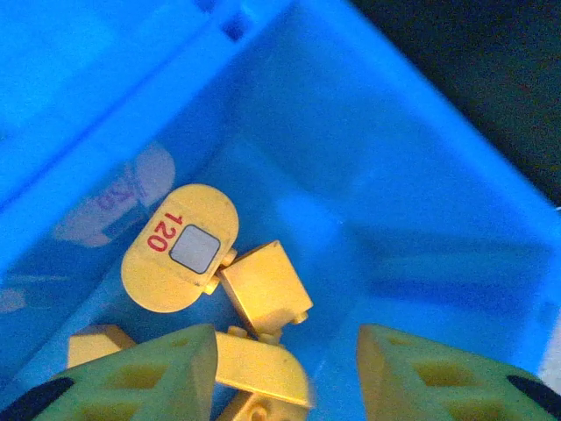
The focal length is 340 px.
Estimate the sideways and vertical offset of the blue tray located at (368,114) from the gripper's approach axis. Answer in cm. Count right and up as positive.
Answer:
[+3.1, +4.9]
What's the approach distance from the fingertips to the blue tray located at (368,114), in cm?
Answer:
6.4
